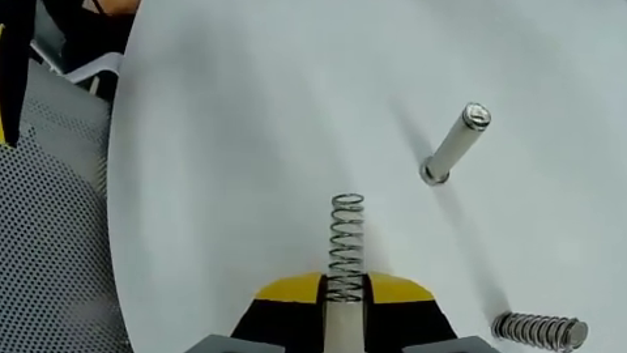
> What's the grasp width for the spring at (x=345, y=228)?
approximately 16 mm
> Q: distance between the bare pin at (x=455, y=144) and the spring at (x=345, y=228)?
approximately 65 mm
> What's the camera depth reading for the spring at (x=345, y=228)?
approximately 133 mm
